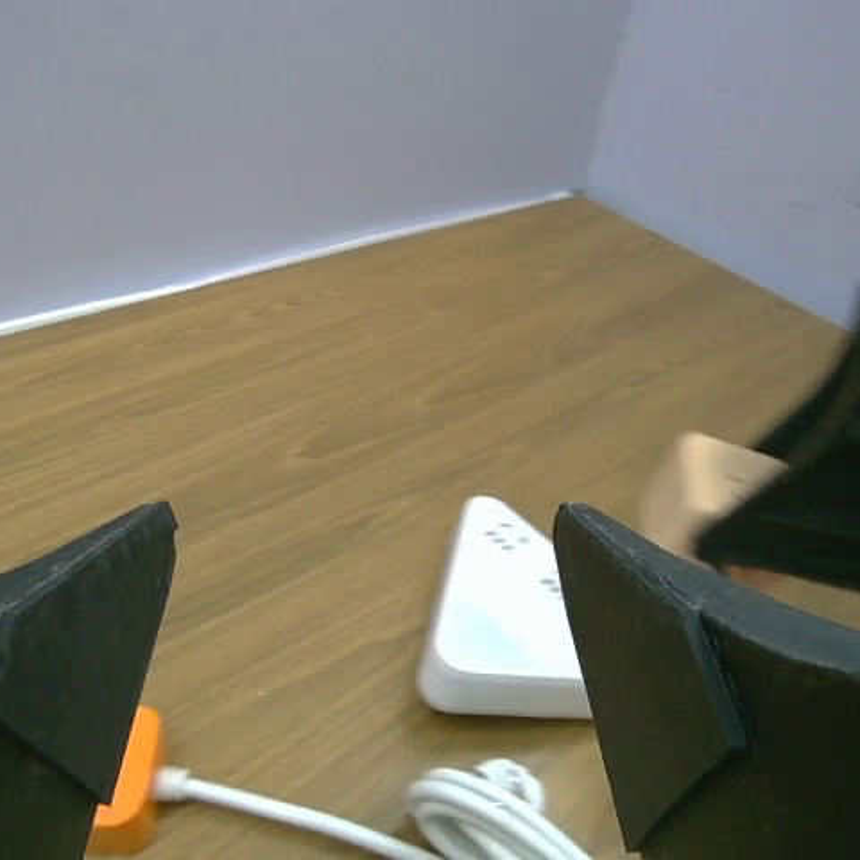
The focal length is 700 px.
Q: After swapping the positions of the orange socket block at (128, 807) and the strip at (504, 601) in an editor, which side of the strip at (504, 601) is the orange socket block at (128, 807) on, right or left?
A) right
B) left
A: A
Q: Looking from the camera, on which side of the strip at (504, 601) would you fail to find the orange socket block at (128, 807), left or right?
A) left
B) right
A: B
